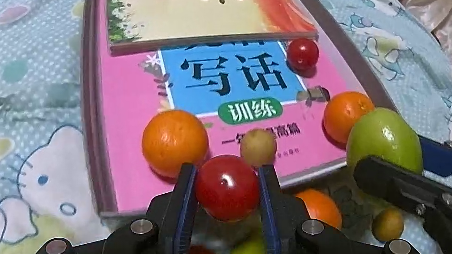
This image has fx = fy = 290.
> How distant is the red tomato at (227, 186) from the small orange fruit at (175, 138)? Roughly is fine. Write numbers in words.
Two inches
> Determine the physical width of the red tomato at (227, 186). Roughly is fine. Write numbers in words.
One inch
> Estimate depth: the green apple at (381, 134). Roughly is fine. Write numbers in words.
Five inches
